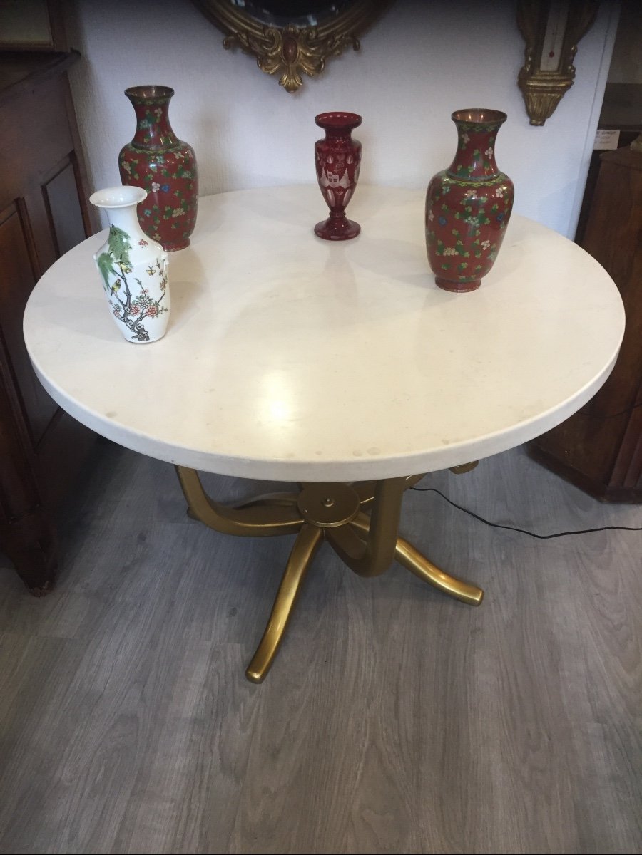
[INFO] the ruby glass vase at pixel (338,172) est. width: 0.07 m
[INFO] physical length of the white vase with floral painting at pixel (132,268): 0.24 m
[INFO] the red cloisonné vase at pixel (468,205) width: 0.14 m
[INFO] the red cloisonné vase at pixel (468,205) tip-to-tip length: 0.30 m
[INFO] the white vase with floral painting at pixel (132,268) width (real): 0.10 m
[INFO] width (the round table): 0.92 m
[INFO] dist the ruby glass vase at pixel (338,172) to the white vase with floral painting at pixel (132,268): 0.50 m
